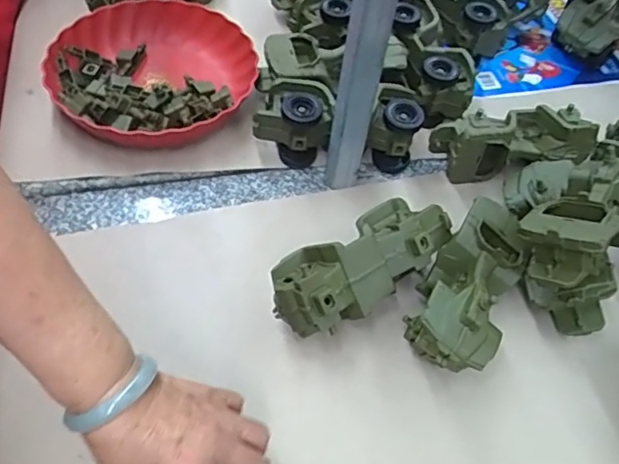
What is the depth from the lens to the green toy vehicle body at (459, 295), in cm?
55.3
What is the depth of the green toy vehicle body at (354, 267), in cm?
55.8
